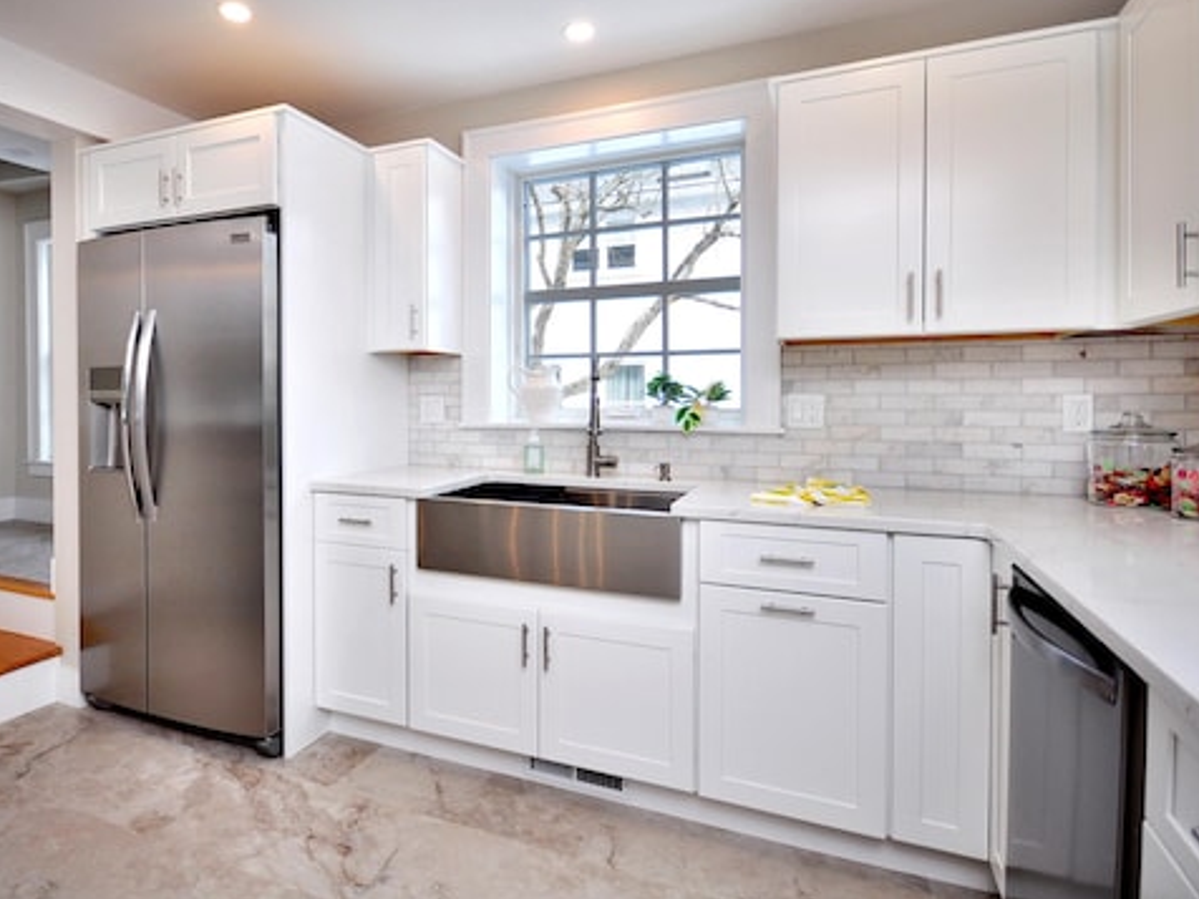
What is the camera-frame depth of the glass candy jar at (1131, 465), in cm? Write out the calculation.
Opposite edges: (1131, 412), (1131, 507)
True size across the line of sight: about 27.0 cm
Apparent size = 507 - 412 = 95 px
Focal length: about 720 px
Distance from the camera = focal length * true size / apparent size = 720 * 27.0 / 95 = 204.6 cm
